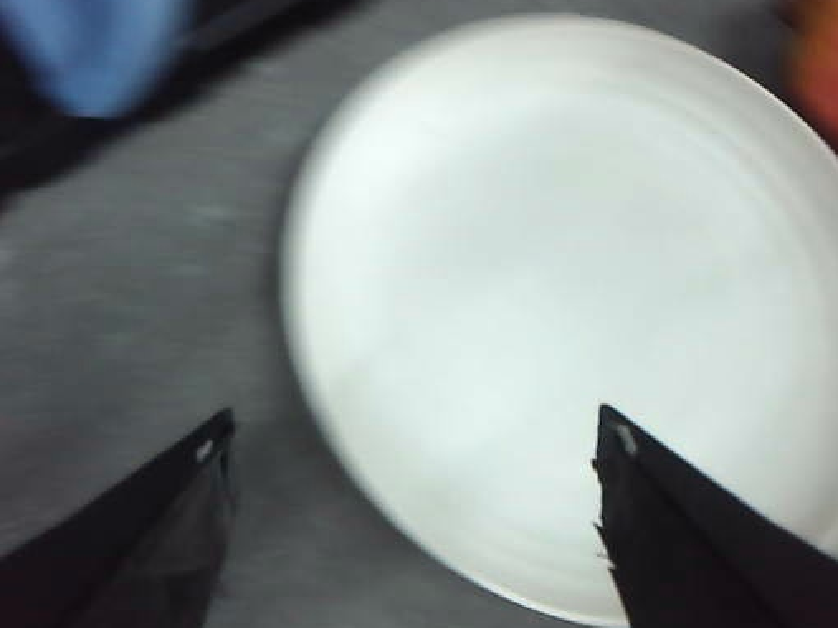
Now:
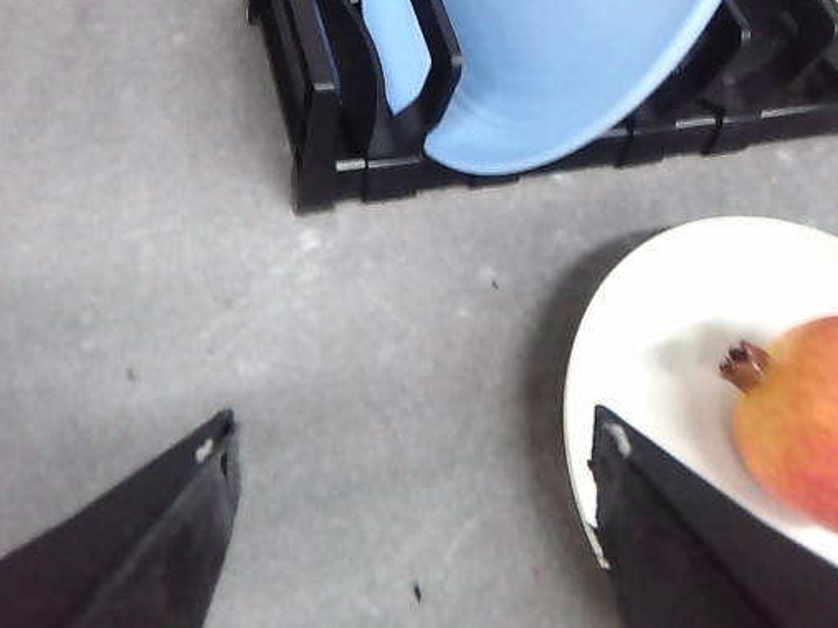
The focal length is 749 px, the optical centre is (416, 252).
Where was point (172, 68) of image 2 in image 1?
out of view
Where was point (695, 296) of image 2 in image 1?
[427, 144]
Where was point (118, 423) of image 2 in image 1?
out of view
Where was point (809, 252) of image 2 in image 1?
[539, 43]
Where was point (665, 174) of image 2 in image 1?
[375, 9]
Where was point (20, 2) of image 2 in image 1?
out of view
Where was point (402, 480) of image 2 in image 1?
hidden
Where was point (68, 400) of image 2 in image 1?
out of view
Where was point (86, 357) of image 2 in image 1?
out of view
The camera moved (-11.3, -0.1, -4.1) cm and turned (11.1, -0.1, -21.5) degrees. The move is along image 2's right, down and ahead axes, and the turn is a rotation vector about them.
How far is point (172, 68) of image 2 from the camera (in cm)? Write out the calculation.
Match in image 1: out of view, so can't triangulate
Depth by eye ≈ 34.0 cm
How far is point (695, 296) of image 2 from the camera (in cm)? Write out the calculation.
Match in image 1: (427, 144)
Lens distortion: small
With the camera's turn undone = (427, 144) rotated by (-11.1, 0.1, 21.5) degrees = (440, 298)
Parallax in x = 440 - 695 = -255 px
Pixels from centre = 440 - 416 = 24 px
Depth = (focal length · move right - pixels from centre · move ahead) / parallax = (749 · (-11.3) - 24 · (-4.1)) / (-255) = (-8463.7 - (-98.4)) / (-255) = -8365.3 / (-255) = 32.8 cm
